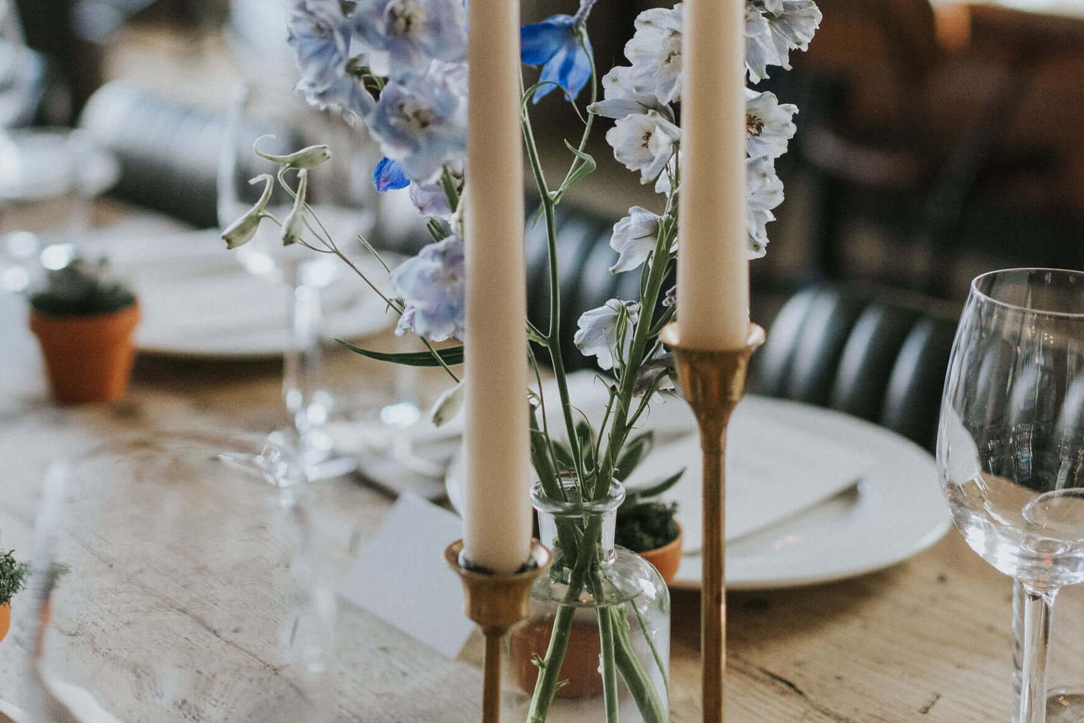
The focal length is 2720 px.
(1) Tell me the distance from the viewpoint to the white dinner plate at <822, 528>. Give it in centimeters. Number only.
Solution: 116.9
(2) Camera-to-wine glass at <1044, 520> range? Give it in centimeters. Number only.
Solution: 89.5
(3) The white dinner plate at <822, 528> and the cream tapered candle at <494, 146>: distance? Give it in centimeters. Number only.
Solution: 44.4
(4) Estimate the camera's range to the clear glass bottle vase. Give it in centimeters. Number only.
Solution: 88.9
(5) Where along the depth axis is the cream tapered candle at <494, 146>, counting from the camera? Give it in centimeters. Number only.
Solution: 77.9
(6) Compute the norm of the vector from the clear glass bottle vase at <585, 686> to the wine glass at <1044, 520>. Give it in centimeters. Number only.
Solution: 16.0
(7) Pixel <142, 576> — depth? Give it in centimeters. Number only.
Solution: 83.0
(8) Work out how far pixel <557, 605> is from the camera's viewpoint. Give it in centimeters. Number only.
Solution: 88.8
